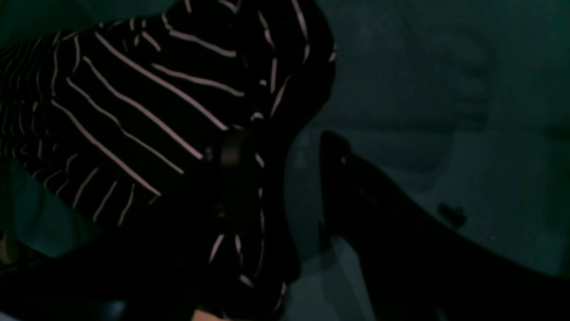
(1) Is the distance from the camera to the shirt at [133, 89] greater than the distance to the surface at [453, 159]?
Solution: Yep.
